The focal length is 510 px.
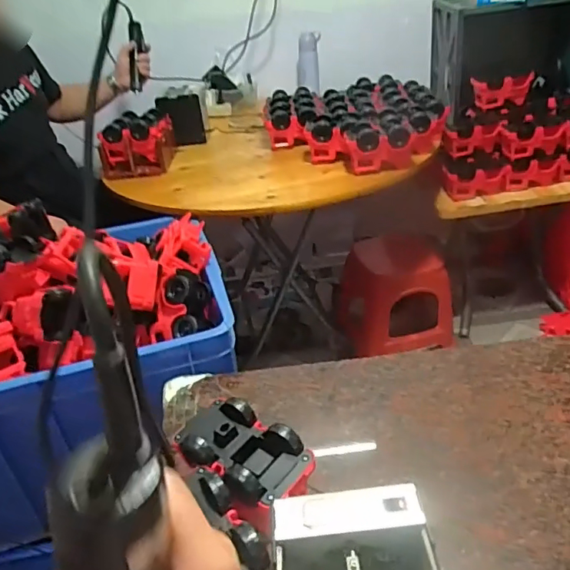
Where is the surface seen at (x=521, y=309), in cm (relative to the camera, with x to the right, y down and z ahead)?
(91.7, 9.7, 199.1)

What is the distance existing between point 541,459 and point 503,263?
1.554 meters

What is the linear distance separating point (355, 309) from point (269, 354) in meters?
0.378

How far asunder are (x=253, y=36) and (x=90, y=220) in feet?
2.766

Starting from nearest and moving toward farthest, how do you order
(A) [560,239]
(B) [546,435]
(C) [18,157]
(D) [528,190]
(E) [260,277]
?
(B) [546,435], (C) [18,157], (D) [528,190], (A) [560,239], (E) [260,277]

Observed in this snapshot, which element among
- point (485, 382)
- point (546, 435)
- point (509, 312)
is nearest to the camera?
point (546, 435)

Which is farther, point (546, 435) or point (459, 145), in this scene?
point (459, 145)

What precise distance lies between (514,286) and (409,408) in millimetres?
1518

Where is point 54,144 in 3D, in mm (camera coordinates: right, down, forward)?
(-645, -392, 1438)

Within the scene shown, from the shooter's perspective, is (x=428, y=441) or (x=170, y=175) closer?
(x=428, y=441)

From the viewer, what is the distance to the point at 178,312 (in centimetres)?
85.8

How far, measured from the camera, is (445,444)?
2.108 feet

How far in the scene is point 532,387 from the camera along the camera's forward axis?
27.89 inches

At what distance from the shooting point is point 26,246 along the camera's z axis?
868 millimetres

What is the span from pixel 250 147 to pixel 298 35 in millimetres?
548

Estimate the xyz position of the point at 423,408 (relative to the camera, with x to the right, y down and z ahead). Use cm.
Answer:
(18.8, 16.7, 69.8)

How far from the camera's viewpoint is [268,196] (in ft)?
3.883

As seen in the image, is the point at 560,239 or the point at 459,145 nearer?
the point at 459,145

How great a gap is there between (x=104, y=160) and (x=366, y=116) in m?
0.682

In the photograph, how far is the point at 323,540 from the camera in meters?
0.420

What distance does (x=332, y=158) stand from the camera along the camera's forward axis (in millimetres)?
1301

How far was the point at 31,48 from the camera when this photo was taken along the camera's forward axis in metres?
1.385

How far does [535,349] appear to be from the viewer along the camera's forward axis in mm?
767
